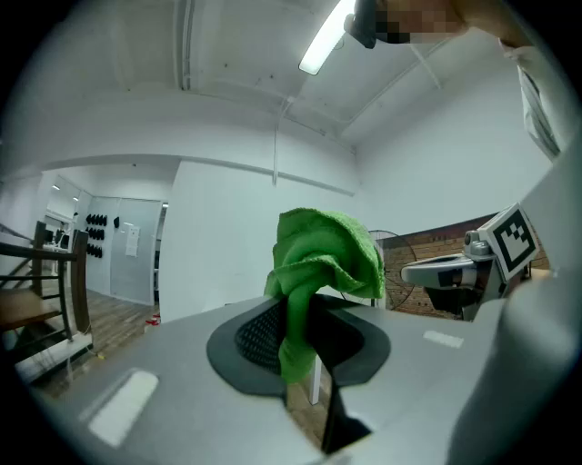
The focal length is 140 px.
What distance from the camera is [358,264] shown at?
3.56 inches

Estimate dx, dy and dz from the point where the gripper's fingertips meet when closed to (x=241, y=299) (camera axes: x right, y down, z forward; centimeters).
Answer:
(-46.1, 56.2, 99.0)

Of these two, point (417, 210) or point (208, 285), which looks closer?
point (208, 285)

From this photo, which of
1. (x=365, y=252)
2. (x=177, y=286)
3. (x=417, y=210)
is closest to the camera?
(x=365, y=252)

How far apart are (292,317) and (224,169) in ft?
4.925

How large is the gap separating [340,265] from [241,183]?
140.4 centimetres

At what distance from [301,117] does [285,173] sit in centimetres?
111.2

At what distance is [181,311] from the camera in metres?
0.865

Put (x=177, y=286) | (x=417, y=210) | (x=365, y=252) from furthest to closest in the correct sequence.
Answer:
(x=417, y=210) → (x=177, y=286) → (x=365, y=252)

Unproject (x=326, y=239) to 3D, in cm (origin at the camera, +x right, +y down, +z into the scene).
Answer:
(2.5, 0.7, 9.6)

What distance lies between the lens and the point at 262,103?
1485 millimetres

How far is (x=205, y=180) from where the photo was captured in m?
1.149

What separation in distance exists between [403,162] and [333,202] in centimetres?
108.6

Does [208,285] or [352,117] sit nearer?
[208,285]

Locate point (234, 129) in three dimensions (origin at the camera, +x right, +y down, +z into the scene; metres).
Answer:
(-0.672, -1.164, 1.303)

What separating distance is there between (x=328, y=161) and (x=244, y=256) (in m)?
1.668

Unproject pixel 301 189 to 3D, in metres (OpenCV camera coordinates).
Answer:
(0.105, -0.483, 1.580)

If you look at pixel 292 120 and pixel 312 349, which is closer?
pixel 312 349

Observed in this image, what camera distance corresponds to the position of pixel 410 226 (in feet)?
4.271

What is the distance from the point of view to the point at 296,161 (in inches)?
61.50

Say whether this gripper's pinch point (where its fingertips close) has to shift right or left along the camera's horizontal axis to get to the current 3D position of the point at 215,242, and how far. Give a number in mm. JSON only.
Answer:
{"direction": "left", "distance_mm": 683}

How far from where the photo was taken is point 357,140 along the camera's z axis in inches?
78.52

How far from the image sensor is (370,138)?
5.986ft

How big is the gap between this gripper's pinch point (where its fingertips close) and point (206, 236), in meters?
1.230

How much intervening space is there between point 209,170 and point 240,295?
4.043ft

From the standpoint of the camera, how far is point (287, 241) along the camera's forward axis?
10.9cm

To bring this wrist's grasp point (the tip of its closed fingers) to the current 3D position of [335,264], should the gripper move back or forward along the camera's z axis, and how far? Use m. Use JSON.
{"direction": "back", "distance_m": 0.022}
